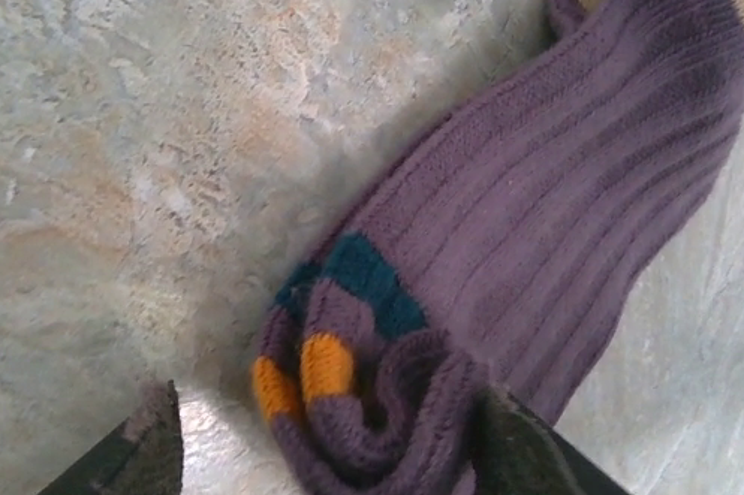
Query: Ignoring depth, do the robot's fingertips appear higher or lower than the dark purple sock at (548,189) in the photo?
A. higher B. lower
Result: B
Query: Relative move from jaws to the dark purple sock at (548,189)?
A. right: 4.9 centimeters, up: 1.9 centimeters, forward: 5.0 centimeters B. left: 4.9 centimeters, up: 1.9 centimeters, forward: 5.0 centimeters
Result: A
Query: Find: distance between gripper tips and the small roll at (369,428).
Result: 0.6 centimeters
